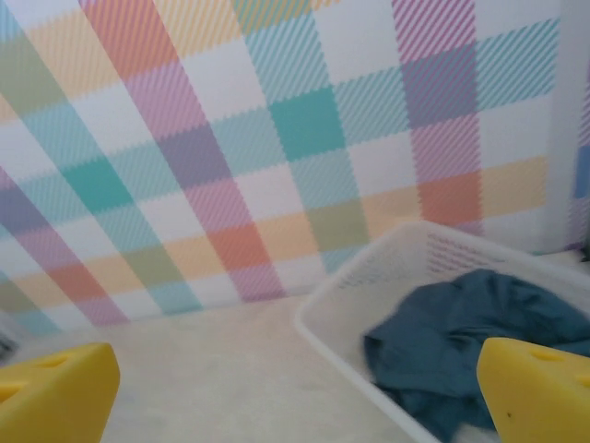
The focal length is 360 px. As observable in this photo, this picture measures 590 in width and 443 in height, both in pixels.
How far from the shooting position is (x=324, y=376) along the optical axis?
20.43 inches

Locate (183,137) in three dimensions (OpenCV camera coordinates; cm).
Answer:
(-15.3, -12.2, 51.9)

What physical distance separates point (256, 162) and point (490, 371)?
473mm

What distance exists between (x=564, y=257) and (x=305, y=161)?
43.1 centimetres

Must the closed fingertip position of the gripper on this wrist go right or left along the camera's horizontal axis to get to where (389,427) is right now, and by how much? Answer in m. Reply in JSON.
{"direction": "right", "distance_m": 0.119}

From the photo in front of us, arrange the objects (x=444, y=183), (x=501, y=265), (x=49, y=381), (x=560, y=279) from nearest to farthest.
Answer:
(x=49, y=381)
(x=560, y=279)
(x=501, y=265)
(x=444, y=183)

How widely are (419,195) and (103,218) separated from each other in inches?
20.39

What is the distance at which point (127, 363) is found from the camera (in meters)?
0.658

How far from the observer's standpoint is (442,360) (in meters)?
0.444

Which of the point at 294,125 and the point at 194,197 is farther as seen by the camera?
the point at 194,197

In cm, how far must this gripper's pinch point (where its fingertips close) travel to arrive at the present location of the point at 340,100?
43.4

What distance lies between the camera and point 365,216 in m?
0.576

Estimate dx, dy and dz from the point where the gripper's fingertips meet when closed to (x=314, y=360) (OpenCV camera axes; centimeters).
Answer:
(3.5, 17.2, 45.2)

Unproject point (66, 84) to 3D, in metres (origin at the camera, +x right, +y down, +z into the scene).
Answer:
(-0.302, -0.186, 0.483)

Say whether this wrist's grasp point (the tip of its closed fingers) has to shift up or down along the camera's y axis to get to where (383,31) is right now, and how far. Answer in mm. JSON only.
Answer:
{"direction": "up", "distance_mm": 261}

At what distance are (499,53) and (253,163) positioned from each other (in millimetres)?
344

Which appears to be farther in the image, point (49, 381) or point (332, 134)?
point (332, 134)

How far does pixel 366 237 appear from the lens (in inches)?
23.59

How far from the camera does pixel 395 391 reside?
449 millimetres

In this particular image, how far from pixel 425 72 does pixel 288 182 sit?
236 mm

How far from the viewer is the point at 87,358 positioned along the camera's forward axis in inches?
3.20

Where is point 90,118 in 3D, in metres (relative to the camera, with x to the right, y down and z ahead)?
(-0.283, -0.148, 0.509)

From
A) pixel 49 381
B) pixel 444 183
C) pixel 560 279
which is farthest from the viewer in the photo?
pixel 444 183

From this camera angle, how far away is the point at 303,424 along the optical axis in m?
0.473

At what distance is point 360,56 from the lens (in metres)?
0.443

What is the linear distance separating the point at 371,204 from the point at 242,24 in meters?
0.308

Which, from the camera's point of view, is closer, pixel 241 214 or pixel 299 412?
pixel 299 412
